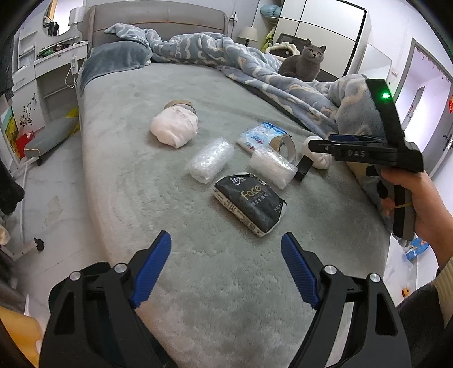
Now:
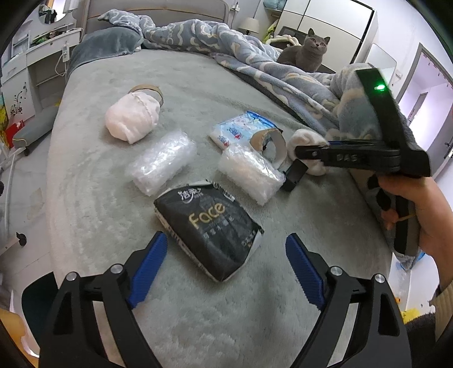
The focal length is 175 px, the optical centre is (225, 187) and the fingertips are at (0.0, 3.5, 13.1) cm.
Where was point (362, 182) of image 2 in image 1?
[360, 173]
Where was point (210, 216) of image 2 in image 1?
[253, 193]
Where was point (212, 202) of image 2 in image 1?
[253, 184]
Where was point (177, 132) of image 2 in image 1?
[219, 138]
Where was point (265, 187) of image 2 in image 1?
[284, 176]
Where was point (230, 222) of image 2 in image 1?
[265, 197]
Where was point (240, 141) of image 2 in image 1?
[263, 145]
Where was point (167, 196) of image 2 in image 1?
[223, 181]
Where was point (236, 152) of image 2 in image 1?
[262, 152]
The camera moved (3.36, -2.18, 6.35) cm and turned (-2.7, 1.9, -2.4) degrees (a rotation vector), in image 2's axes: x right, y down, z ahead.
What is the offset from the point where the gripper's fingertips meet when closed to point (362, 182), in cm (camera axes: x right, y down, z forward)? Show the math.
In image 1: (360, 173)
Lens distortion: too large to triangulate
Depth ~ 22.0 cm
Right of the camera ~ 22.5 cm
Down from the camera ~ -0.9 cm
From the fingertips = (right, down, depth) - fingertips = (22.5, -0.9, 22.0) - (0.0, 3.5, 13.1) = (22.5, -4.4, 8.9) cm
Between the fingers? no
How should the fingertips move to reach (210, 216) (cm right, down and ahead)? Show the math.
In image 1: (253, 193)
Lens distortion: small
Without the rotation = (253, 193) rotated by (2.7, -1.9, 2.4) degrees = (247, 186)
Parallax in x = 247 - 210 = 37 px
Pixels from centre = 247 - 225 = 22 px
Depth = (focal length * move right - pixels from centre * move ahead) / parallax = (175 * 3.36 - 22 * 6.35) / 37 = (588 - 139.7) / 37 = 448.3 / 37 = 12.1 cm
Right of the camera = (x - centre x) * depth / focal length = (210 - 225) * 12.1 / 175 = -1.0 cm
Down from the camera = (y - centre y) * depth / focal length = (216 - 187) * 12.1 / 175 = 2.0 cm
From the fingertips = (right, down, depth) - fingertips = (-1.0, 2.0, 12.1) - (0.0, 3.5, 13.1) = (-1.0, -1.5, -1.0) cm
Between the fingers? maybe
